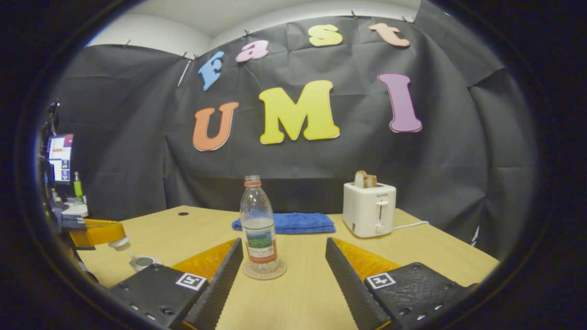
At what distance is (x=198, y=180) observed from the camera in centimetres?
85.5

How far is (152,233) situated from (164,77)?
1459 mm

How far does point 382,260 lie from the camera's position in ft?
0.285

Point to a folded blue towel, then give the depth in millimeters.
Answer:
(286,222), 543 millimeters

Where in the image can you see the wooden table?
[310, 299]

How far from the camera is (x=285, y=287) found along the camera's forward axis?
8.76 inches

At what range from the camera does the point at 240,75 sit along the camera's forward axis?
0.874m

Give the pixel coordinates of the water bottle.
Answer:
(259, 220)

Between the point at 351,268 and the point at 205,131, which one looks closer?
the point at 351,268

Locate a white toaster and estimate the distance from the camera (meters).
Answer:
[369,209], 0.395 meters

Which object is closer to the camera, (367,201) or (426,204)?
(367,201)

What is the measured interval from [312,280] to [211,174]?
2.544ft

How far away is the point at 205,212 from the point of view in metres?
0.725

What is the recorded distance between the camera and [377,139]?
1.909 ft

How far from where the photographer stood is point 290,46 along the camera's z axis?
0.788 metres

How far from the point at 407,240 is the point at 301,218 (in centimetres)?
36.9

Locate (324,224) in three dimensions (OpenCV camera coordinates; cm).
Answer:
(10.0, 21.6, 49.8)

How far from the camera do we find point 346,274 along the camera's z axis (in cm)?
8.4

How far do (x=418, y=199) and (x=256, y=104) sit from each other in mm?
901

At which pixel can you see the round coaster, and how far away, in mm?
(280, 270), 281 mm

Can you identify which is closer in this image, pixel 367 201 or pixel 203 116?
pixel 367 201

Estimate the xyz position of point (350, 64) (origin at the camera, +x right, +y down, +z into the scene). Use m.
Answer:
(0.291, -0.567, 0.651)
